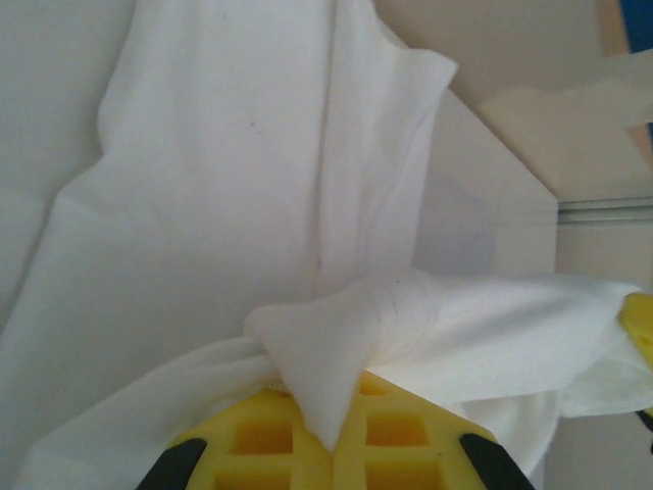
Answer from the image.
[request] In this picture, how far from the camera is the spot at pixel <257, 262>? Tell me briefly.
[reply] Looks like 7.9 in.
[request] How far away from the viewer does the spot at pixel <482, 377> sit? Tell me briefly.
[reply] About 4.8 in from the camera.
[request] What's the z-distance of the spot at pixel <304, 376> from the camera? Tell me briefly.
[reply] Maybe 3.0 in.
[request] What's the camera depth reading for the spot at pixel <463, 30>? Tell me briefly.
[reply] I'd estimate 11.4 in.
